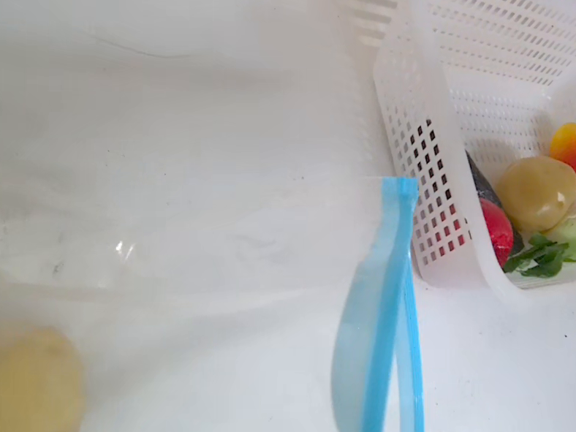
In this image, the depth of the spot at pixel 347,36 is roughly four hundred forty millimetres.
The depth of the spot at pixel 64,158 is three hundred five millimetres.
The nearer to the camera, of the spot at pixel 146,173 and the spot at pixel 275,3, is the spot at pixel 146,173.
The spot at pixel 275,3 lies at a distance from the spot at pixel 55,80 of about one hundred eighty-one millimetres.
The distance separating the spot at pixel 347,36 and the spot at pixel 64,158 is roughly two hundred fifty-three millimetres.
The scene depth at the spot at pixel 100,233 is two hundred ninety-eight millimetres.
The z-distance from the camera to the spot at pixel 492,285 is two hundred seventy-seven millimetres.
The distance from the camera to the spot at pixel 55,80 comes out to three hundred seventeen millimetres.
